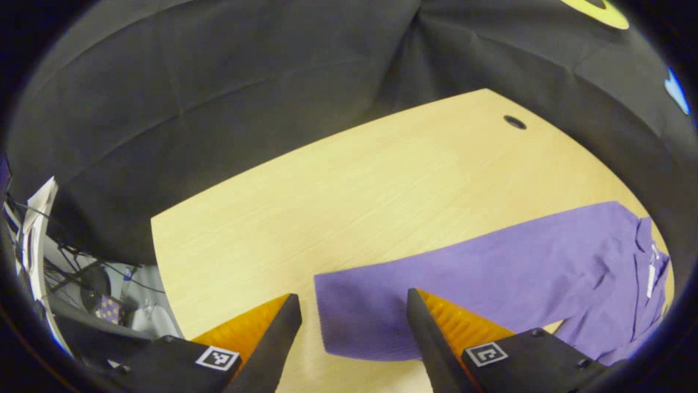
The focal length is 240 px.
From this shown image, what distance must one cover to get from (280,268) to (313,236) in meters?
0.051

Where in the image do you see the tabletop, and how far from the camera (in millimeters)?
(352, 197), 271 millimeters

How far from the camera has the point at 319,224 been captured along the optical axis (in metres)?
0.247

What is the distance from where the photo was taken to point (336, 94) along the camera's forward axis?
83.2 cm

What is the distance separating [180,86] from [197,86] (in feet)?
0.205

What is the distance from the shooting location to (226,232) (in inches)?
9.38

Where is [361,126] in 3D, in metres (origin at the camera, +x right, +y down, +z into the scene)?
(0.020, -0.129, 0.370)

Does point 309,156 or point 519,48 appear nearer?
point 309,156

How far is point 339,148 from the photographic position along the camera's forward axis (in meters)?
0.335

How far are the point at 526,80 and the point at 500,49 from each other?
13.9 centimetres

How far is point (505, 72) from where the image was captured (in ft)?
1.757

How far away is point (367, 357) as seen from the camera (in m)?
0.146

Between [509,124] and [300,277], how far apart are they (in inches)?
19.17

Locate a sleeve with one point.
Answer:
[470,279]

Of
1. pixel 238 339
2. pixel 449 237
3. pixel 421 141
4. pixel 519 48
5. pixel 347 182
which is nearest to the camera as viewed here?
pixel 238 339

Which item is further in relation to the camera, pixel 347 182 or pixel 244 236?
pixel 347 182

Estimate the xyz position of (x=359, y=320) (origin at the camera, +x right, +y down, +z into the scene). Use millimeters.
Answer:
(9, 116, 169)

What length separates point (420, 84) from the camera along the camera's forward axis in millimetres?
842

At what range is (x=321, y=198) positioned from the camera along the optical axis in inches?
10.68
